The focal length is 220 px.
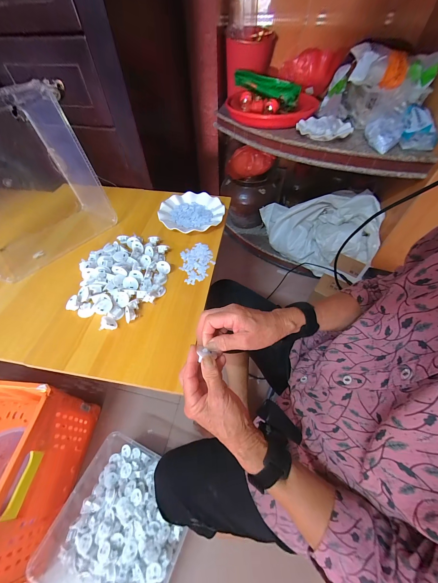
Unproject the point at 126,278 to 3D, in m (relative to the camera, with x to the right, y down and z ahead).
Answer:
(-0.203, -0.028, 0.491)

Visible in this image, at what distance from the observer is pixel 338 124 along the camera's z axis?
2.560 ft

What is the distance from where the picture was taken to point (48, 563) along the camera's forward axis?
0.541m

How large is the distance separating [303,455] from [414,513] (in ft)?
0.593

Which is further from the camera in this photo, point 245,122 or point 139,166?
point 245,122

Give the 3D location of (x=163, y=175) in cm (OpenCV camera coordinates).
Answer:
(-32.5, -68.2, 131.9)

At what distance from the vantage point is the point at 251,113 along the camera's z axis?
0.826m

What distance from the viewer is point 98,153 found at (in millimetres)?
706

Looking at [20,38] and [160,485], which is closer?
[160,485]

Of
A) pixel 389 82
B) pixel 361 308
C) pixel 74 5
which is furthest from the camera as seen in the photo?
pixel 389 82

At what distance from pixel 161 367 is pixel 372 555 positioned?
344 mm

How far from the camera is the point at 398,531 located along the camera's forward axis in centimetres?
24.3

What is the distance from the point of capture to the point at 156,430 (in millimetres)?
770

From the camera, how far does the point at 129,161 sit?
71.8 cm

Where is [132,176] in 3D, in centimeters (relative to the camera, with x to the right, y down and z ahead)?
(-29.3, -38.9, 75.7)

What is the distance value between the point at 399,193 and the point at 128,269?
97.1 cm

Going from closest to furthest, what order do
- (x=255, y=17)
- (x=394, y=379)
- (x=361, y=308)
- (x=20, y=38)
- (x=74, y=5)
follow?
(x=394, y=379), (x=361, y=308), (x=74, y=5), (x=20, y=38), (x=255, y=17)

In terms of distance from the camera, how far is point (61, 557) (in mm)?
537

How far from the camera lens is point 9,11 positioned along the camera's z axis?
1.645ft

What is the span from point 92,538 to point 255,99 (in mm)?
1431

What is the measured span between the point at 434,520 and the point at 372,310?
0.223 m

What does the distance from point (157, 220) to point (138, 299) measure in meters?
0.289

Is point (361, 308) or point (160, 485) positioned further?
point (160, 485)
